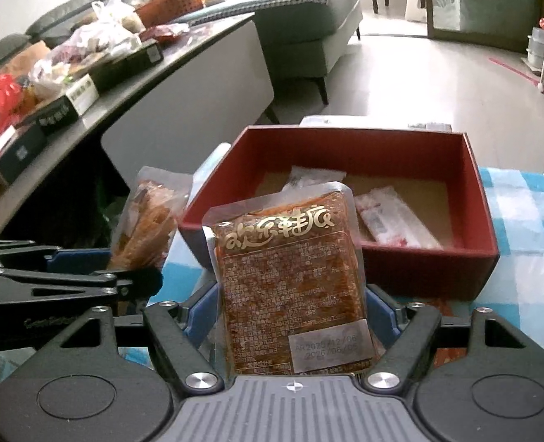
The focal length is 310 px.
range to point (393, 90):
103 centimetres.
point (297, 305) depth:
12 centimetres.
can see the gold-lettered brown packet:
Yep.
counter visible:
Yep.
